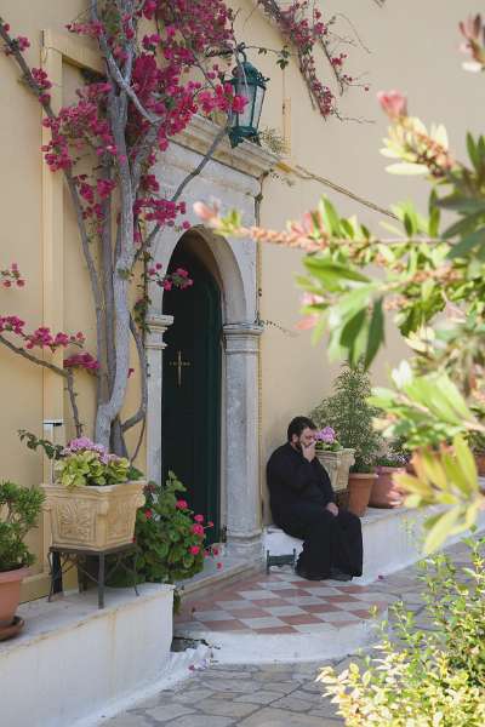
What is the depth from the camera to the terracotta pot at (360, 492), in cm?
769.9
